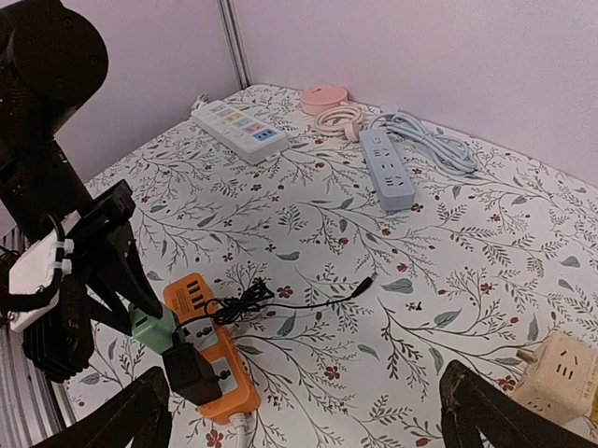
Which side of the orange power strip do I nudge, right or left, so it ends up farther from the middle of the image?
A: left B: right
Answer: B
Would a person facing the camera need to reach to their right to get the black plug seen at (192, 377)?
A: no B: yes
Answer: B
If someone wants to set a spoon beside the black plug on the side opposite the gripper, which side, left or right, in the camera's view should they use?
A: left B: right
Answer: A
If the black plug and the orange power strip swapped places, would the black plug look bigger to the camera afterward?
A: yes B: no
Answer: B
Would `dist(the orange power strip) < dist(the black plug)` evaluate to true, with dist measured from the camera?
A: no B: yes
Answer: A
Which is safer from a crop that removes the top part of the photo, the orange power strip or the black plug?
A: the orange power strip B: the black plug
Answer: B
